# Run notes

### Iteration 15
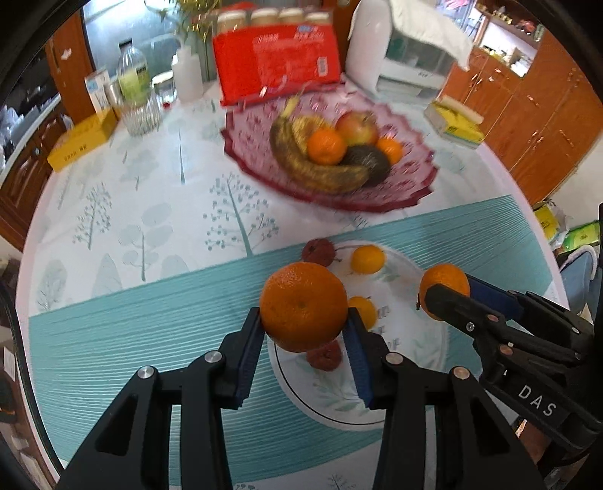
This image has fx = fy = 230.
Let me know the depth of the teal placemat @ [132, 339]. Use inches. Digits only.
7.4

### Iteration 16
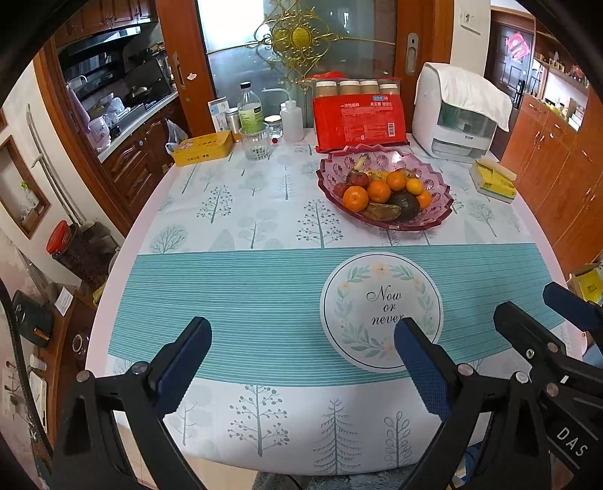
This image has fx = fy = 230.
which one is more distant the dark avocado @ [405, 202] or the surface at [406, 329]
dark avocado @ [405, 202]
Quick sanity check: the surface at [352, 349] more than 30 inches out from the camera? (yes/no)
no
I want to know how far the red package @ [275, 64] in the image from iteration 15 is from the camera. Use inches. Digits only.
12.9
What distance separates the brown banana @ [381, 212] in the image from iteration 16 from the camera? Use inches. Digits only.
15.4
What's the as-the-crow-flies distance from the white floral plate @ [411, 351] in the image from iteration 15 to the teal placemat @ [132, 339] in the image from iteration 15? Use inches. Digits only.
11.8
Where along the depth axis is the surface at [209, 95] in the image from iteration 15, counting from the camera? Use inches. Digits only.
15.6
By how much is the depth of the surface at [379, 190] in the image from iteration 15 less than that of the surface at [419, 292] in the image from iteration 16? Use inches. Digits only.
3.0
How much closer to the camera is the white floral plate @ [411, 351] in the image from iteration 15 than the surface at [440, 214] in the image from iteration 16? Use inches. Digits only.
5.9
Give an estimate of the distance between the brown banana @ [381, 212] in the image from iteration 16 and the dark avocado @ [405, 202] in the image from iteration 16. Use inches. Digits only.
2.0
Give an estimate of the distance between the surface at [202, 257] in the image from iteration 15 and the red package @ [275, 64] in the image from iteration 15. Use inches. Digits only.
15.0
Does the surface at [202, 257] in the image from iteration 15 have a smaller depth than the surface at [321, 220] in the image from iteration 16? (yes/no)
yes
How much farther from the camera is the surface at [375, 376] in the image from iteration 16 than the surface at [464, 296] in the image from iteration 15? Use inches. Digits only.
6.7
